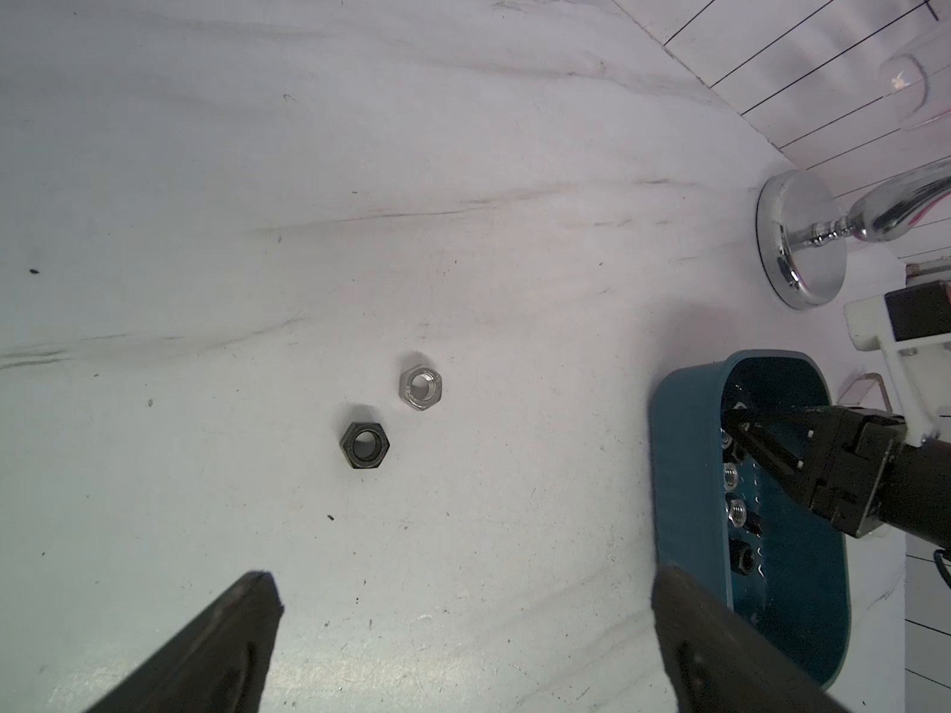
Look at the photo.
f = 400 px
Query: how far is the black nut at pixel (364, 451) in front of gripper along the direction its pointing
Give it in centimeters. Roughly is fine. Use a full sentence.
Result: To be level with the black nut at pixel (364, 451), the gripper must still advance 12 centimeters.
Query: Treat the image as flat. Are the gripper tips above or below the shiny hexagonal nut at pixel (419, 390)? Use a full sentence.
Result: In the image, the gripper tips are below the shiny hexagonal nut at pixel (419, 390).
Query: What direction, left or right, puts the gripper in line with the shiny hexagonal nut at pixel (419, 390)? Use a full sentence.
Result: For alignment with the shiny hexagonal nut at pixel (419, 390), the direction of travel is left.
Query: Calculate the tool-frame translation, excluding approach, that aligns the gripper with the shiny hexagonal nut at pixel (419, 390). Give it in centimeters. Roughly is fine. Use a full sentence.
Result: The sideways and vertical offset from the gripper's axis to the shiny hexagonal nut at pixel (419, 390) is 2 centimeters to the left and 4 centimeters down.
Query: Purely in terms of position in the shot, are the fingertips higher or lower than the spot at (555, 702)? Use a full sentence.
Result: In the shot, the fingertips appear higher than the spot at (555, 702).
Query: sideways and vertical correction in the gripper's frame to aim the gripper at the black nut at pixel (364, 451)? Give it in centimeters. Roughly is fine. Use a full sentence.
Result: In the gripper's own frame, pointing the fingers straight at the black nut at pixel (364, 451) calls for a shift of 5 centimeters to the left and 6 centimeters down.
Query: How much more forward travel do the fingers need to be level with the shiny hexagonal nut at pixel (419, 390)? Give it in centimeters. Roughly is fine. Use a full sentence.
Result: The axial distance from the jaws to the shiny hexagonal nut at pixel (419, 390) is 15 centimeters.
